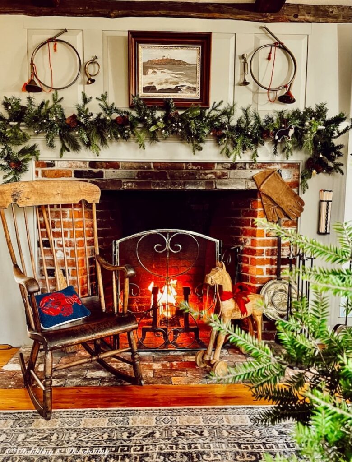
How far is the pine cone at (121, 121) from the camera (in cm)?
231.8
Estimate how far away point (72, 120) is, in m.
2.307
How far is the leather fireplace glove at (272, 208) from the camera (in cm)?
253.1
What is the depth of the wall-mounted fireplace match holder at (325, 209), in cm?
251.8
